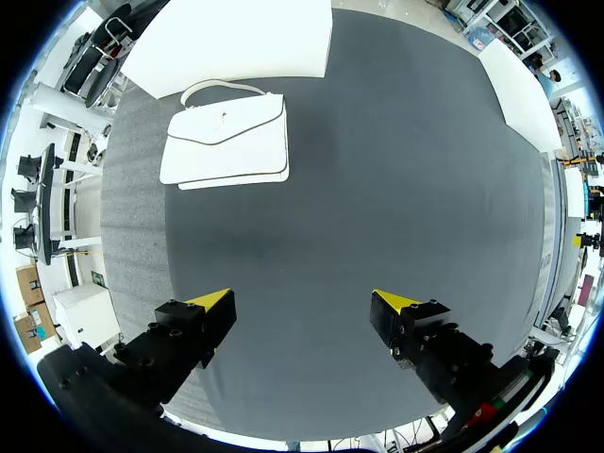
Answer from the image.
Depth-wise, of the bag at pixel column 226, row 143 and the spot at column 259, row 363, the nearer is the bag at pixel column 226, row 143.
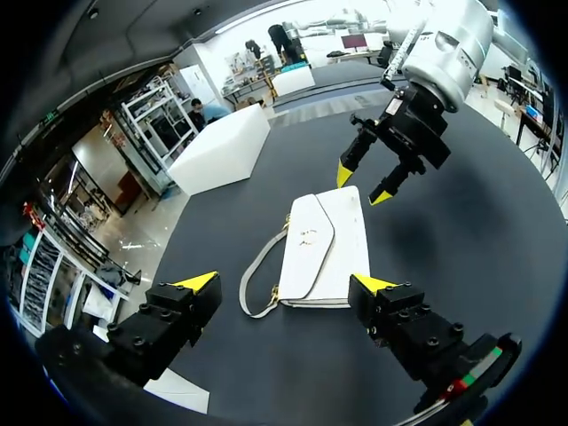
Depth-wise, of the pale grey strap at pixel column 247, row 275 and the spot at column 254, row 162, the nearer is the pale grey strap at pixel column 247, row 275.
